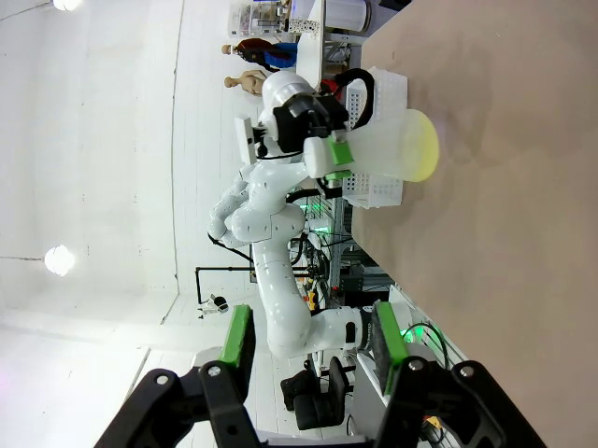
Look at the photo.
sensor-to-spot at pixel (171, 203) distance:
462 cm
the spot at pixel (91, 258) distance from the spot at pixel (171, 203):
159 cm
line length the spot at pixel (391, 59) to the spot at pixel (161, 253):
474 cm
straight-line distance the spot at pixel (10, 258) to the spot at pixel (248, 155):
588 cm
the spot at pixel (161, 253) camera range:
477 cm
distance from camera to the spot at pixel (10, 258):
403 cm
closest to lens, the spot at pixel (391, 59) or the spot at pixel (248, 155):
The spot at pixel (248, 155)
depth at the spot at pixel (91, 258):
449 cm
